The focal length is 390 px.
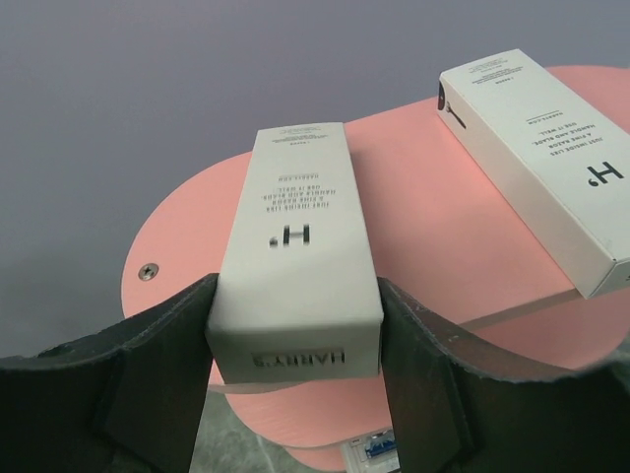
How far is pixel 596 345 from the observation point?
12.72 inches

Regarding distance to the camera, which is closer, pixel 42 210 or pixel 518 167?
pixel 518 167

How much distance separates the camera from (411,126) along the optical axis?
0.281 m

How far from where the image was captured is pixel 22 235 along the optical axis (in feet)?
1.328

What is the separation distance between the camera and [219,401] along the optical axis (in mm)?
549

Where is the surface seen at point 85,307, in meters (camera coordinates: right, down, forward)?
(-0.314, 0.095, 0.525)

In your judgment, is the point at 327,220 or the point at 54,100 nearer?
the point at 327,220

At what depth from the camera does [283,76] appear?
0.382 metres

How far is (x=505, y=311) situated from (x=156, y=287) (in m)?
0.195

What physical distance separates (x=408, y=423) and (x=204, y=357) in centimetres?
6.6

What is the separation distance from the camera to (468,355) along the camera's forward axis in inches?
2.97

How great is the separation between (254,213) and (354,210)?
4.4cm

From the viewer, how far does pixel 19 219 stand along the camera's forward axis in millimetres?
391

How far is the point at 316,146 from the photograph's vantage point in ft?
0.731

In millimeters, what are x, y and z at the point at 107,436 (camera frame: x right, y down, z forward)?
(-37, 35, 68)

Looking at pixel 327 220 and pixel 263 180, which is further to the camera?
pixel 263 180

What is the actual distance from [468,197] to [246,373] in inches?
6.64

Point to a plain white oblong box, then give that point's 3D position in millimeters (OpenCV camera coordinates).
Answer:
(295, 228), at (-7, -4, 160)
